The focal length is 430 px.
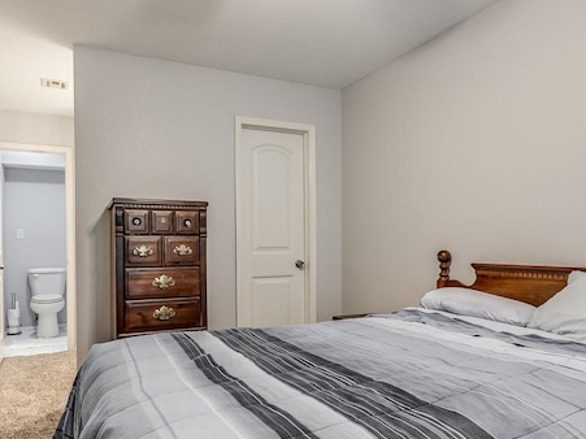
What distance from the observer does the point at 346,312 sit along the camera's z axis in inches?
156

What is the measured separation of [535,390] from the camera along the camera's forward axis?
3.58ft

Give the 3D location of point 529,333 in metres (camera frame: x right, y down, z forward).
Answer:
(0.98, 0.48, 1.81)

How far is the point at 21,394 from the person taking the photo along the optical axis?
311cm

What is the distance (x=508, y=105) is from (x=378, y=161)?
1.18 meters

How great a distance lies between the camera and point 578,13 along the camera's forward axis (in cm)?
229

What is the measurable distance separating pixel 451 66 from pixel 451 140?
19.2 inches

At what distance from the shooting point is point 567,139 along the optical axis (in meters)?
2.30

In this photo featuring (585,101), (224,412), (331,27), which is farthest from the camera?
(331,27)

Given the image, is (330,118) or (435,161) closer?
(435,161)

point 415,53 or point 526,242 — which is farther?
point 415,53

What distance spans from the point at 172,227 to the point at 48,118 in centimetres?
263

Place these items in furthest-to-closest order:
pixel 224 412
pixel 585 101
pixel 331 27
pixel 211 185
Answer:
pixel 211 185, pixel 331 27, pixel 585 101, pixel 224 412

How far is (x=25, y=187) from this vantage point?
567 cm

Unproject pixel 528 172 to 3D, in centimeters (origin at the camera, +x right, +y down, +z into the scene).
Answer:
(130, -26, 248)

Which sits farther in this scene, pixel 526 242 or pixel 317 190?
pixel 317 190

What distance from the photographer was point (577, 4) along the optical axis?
2.29 m

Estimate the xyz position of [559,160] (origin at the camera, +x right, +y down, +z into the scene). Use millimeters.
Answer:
(1378, -300, 2323)

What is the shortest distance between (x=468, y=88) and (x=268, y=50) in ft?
4.65

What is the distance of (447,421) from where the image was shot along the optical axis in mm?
897

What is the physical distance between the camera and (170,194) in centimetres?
337

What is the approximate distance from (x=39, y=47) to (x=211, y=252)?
6.25 feet

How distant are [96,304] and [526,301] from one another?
2.75m
